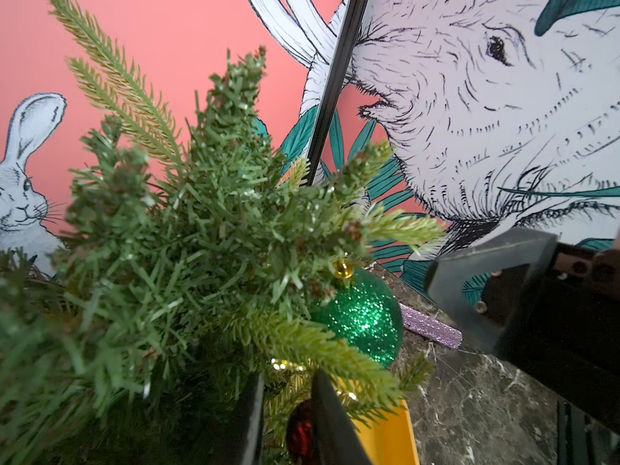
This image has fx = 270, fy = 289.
Q: Left or right of the claw is the glittery green ornament at column 363, row 320?
A: right
Q: Distance from the jaw tips to the glittery green ornament at column 363, row 320 along the approach axis? Report lengths in mm.
A: 39
